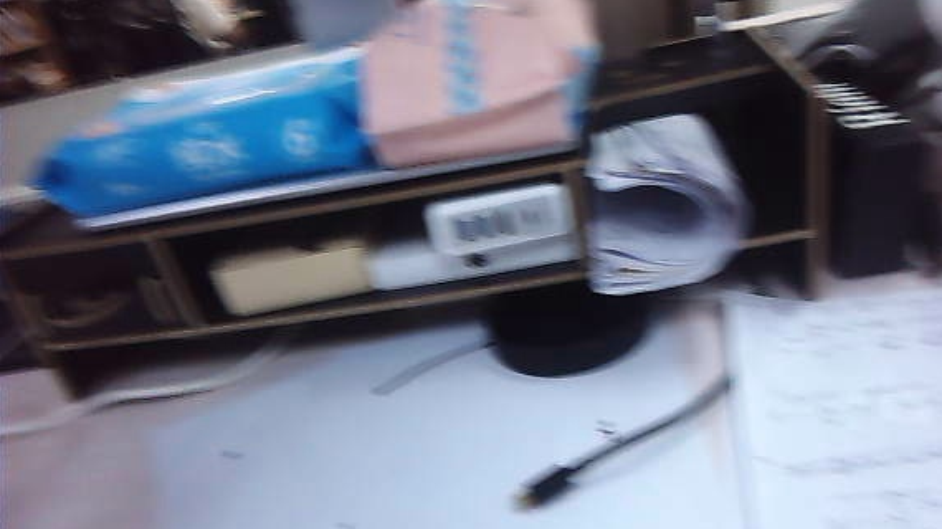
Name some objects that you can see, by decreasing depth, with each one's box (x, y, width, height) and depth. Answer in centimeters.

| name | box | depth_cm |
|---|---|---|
| black cable | [372, 341, 122, 56] | 45.7 |
| beige box | [210, 238, 162, 78] | 45.4 |
| black round base | [488, 284, 160, 93] | 42.7 |
| blue plastic package | [35, 50, 340, 167] | 41.9 |
| black cable | [517, 375, 215, 134] | 33.2 |

